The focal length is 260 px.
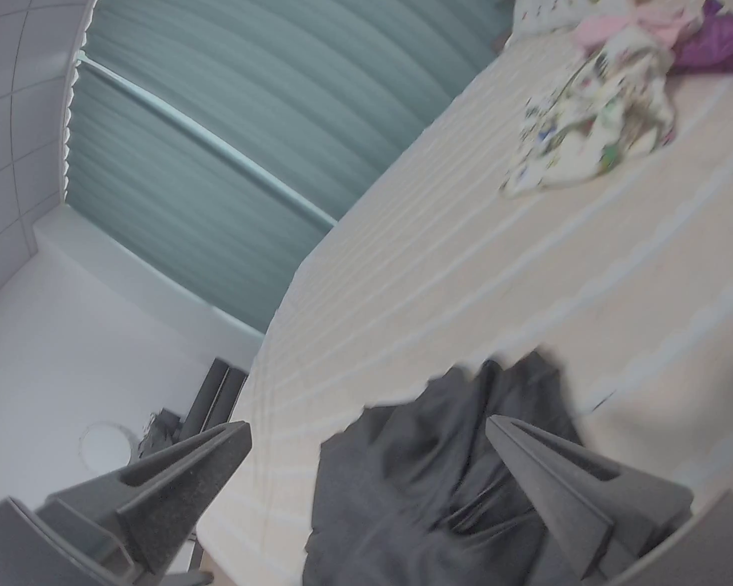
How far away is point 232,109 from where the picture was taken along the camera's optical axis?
1.243 meters

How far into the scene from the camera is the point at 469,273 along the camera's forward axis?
316mm

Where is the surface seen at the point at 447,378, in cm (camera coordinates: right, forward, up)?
(7.5, 22.6, -7.8)

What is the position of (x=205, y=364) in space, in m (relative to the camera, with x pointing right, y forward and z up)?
(-1.529, 2.163, -0.679)

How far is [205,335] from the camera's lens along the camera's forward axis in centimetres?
219.7

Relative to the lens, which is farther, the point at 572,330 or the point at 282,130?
the point at 282,130

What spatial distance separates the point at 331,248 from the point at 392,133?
0.799 metres

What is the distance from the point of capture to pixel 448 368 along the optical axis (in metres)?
0.261

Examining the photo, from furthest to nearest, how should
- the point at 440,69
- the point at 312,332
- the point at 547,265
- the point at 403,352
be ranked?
the point at 440,69 → the point at 312,332 → the point at 403,352 → the point at 547,265

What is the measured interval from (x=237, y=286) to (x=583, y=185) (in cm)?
241.5

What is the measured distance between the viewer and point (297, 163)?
1.475 meters

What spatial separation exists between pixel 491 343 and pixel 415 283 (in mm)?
187

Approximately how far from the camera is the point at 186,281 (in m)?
2.187

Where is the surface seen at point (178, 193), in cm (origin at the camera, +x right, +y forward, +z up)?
(-142.0, 161.0, 75.7)

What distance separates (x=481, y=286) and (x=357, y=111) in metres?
1.406

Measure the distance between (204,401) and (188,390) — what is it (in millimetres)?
213

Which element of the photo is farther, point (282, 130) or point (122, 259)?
point (122, 259)

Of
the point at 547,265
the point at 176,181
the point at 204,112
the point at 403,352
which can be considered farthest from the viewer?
the point at 176,181

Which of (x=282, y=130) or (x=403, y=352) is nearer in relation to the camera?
(x=403, y=352)

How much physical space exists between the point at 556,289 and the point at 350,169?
1.508 m

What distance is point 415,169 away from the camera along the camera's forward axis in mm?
777

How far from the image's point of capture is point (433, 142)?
0.810 m

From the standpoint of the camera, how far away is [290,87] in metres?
1.175
